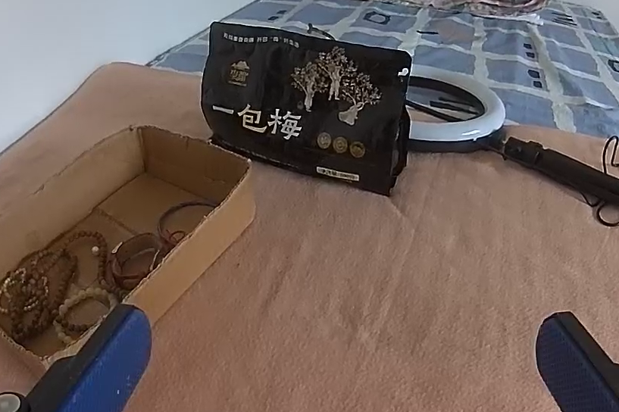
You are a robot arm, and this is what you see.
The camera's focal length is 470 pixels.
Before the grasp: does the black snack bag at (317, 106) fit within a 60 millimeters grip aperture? no
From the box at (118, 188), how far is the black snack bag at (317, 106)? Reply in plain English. Close to 235 millimeters.
